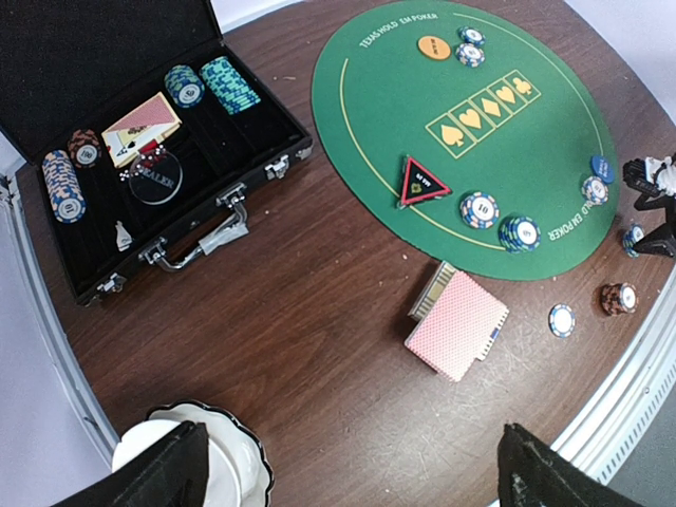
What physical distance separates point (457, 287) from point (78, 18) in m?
0.499

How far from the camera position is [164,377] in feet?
1.039

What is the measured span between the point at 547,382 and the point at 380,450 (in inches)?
8.19

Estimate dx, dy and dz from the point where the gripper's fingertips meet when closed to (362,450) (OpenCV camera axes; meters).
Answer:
(0.015, 0.132, 0.227)

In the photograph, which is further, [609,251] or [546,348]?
[609,251]

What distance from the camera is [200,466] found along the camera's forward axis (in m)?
0.089

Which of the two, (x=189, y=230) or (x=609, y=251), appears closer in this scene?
(x=189, y=230)

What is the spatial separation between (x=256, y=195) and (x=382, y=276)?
0.524 ft

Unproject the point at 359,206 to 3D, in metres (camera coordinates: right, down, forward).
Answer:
(0.014, -0.062, 0.379)

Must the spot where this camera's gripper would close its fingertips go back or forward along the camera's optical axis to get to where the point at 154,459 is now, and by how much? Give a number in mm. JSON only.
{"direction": "back", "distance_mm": 26}

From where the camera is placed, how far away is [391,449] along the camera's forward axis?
12.72 inches

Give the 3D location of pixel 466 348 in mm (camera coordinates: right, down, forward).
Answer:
(113, 80, 319)

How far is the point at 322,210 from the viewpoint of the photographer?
37.3 cm

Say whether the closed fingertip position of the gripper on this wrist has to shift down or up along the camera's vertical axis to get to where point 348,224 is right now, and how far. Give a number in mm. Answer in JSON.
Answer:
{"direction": "up", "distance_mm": 95}

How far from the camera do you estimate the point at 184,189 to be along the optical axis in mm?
344

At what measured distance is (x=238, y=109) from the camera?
0.352 metres

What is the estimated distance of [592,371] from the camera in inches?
14.25

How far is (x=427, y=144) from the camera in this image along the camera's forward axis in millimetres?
405

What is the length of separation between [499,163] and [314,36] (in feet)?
1.020

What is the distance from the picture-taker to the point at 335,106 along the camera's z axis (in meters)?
0.405

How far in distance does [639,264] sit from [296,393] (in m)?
0.508

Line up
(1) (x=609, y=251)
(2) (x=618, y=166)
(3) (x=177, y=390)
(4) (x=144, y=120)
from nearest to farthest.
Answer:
1. (3) (x=177, y=390)
2. (4) (x=144, y=120)
3. (1) (x=609, y=251)
4. (2) (x=618, y=166)

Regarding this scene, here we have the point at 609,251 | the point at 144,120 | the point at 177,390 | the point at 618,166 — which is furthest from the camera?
the point at 618,166

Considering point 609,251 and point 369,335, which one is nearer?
point 369,335

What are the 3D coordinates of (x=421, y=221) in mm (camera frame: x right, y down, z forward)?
(82, -47, 380)

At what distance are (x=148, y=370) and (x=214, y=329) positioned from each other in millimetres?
87

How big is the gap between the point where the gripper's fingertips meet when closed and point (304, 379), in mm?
250
